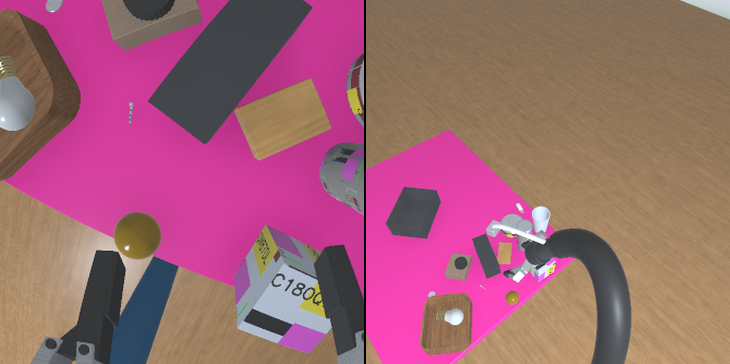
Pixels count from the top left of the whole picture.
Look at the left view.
Measured in 3D, the distance from pixel (203, 75) to the ball near (137, 235) is 0.134 m.
In this photo, of the box near (280, 292) and the block near (282, 119), the more distant one is the block.
By my estimate, pixel (153, 157) is 0.254 m from the camera.
From the viewpoint of this photo, the ball near (137, 235) is 0.225 m away.
The distance separating pixel (308, 37) and the block near (282, 119) is roughly 0.093 m.
Pixel (312, 130) is at a depth of 0.201 m.
Given pixel (308, 37) and pixel (308, 303), the farther one from the lens is pixel (308, 37).
